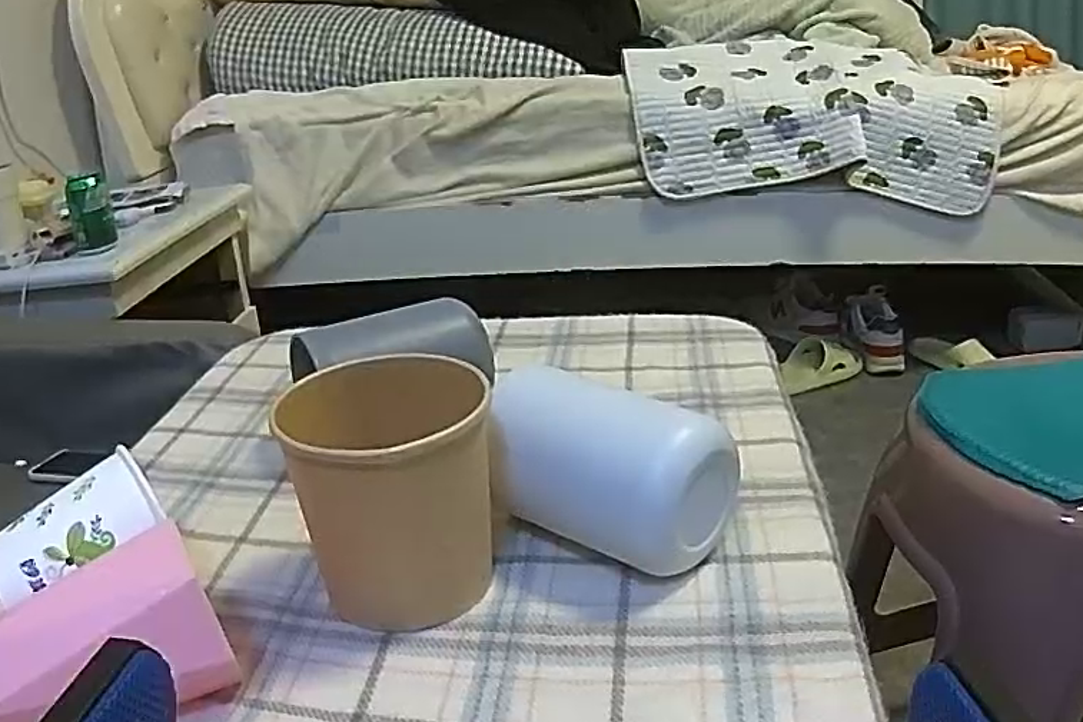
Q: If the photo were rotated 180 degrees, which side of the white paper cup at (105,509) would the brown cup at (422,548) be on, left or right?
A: left
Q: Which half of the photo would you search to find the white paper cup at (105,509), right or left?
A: left
